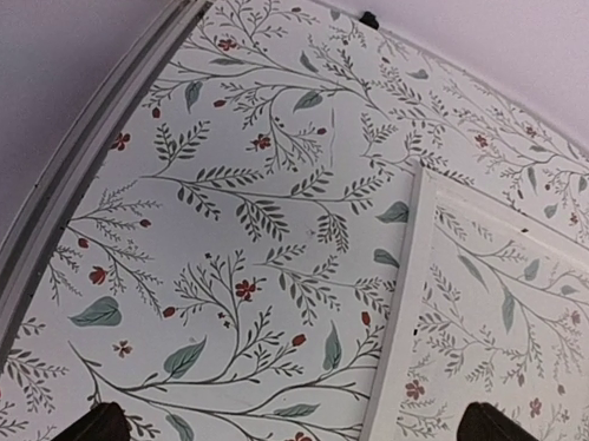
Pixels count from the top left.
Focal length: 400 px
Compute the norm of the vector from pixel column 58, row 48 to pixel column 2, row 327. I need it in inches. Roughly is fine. 8 inches
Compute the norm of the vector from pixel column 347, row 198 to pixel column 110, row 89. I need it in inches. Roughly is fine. 9 inches
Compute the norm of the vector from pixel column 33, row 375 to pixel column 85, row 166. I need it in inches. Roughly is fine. 6 inches
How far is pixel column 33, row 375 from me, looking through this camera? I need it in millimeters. 201 millimeters
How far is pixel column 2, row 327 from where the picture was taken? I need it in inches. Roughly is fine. 9 inches
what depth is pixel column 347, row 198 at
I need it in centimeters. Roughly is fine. 30 centimeters
